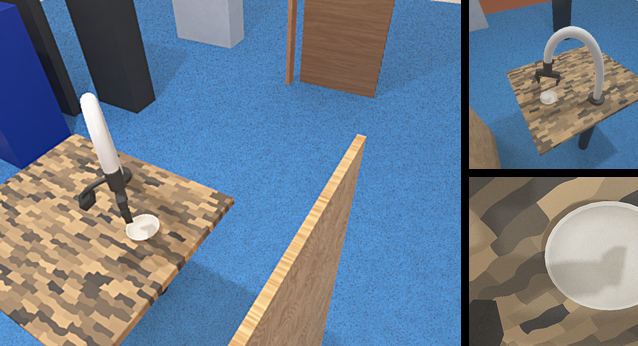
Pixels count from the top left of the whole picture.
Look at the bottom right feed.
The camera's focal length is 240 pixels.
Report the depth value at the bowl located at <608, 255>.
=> 19.8 cm
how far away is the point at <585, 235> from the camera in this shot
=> 19.2 cm
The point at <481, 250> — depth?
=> 22.4 cm
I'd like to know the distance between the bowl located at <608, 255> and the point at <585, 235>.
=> 2.7 cm
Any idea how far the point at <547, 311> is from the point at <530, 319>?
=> 2.3 cm
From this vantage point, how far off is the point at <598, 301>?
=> 21.3 cm
